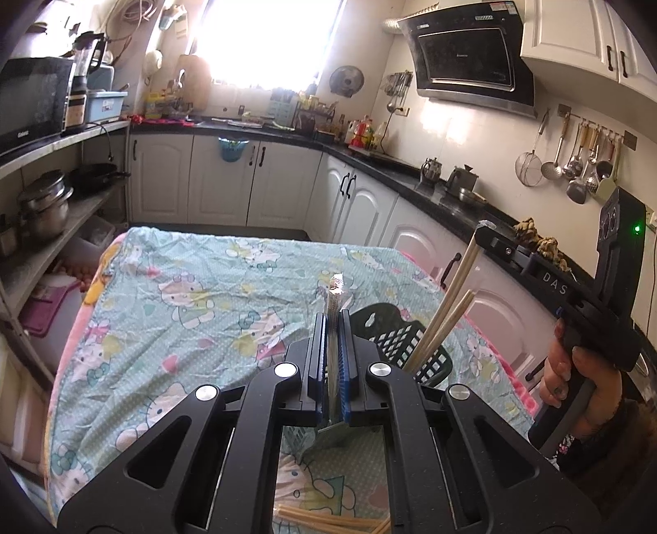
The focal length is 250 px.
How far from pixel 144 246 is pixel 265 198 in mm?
1224

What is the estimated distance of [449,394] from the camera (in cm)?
6.3

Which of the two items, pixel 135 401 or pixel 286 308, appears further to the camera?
pixel 286 308

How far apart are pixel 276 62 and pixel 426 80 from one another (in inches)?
46.81

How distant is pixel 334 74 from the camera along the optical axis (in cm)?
168.2

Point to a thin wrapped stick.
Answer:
[335,300]

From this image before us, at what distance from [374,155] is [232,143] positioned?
761mm

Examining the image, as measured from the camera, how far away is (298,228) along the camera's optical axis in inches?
71.44

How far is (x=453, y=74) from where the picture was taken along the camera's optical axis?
101.8cm

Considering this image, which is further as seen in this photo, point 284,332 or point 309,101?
point 309,101

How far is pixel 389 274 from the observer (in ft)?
2.004

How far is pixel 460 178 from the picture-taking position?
3.533ft

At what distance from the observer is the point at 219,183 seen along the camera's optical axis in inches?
55.47

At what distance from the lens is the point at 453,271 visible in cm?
68.2

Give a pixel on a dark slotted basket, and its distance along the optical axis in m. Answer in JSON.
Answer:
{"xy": [394, 337], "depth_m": 0.283}

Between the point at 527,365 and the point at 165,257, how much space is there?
0.855 metres

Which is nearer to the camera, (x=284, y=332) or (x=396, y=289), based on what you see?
(x=284, y=332)

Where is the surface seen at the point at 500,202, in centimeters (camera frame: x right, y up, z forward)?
(84.6, 29.1, 100.9)

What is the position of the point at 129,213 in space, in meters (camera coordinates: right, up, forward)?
(-1.266, 0.307, 1.224)
